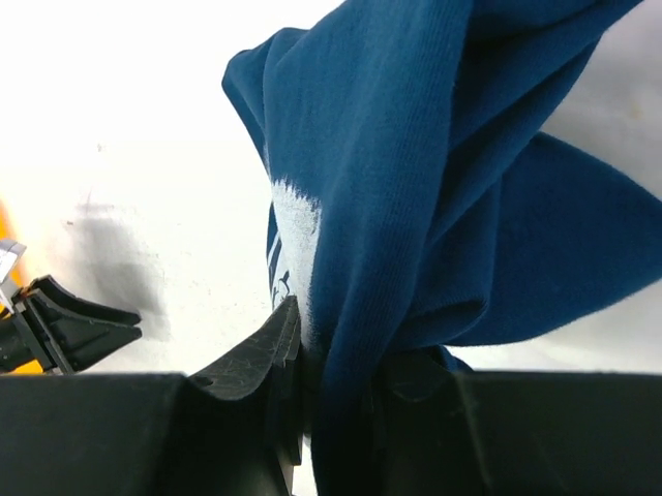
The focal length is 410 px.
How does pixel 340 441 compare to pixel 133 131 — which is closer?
pixel 340 441

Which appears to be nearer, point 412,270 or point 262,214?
point 412,270

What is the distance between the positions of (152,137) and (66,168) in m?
0.152

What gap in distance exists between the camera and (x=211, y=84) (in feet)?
1.244

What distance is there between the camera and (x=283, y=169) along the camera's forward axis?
0.130m

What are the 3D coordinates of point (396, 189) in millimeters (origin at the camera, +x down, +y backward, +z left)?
(-11, -80, -13)

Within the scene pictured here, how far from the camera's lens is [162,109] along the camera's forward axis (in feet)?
1.341

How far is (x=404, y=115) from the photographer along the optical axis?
0.078m

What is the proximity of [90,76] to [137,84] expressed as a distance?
0.065m

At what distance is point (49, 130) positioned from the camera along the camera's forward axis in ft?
1.585

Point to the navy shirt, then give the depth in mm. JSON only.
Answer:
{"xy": [414, 155], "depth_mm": 79}

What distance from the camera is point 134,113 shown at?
0.424 metres

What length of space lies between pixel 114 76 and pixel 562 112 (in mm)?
416

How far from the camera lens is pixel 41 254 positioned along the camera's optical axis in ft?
1.878

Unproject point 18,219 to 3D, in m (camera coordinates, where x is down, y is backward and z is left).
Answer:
(-0.038, -0.567, 0.438)

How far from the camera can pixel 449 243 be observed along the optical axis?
112 millimetres

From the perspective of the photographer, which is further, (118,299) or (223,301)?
(118,299)
